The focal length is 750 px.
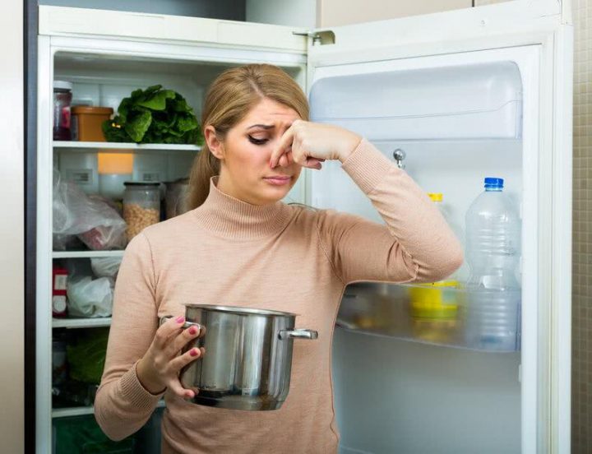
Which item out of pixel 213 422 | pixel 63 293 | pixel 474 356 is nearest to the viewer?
pixel 213 422

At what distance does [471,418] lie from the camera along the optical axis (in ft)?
5.45

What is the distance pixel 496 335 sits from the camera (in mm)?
1508

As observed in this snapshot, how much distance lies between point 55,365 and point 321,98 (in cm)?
110

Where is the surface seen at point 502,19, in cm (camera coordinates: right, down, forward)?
(41, -41, 149)

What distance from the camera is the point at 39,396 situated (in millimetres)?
1753

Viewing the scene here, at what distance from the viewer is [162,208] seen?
2.26m

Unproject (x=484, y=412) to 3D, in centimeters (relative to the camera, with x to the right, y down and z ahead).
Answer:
(41, 40, 164)

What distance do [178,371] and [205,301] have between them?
183mm

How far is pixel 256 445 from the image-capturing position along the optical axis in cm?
129

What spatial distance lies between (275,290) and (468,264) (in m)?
0.52

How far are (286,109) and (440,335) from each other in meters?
0.59

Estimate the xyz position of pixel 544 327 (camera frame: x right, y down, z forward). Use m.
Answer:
(0.48, 0.19, 1.45)

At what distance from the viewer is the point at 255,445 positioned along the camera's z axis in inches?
50.9

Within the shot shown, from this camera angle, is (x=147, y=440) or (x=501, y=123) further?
(x=147, y=440)

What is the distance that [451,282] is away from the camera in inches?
62.7

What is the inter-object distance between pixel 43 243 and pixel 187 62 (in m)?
0.56

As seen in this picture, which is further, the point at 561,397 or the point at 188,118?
the point at 188,118

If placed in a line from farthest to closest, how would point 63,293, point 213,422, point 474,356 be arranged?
point 63,293 → point 474,356 → point 213,422

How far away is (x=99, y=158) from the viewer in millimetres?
2273

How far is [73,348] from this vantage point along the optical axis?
2.13 metres

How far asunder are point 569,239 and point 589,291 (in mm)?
692

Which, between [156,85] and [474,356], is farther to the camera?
[156,85]
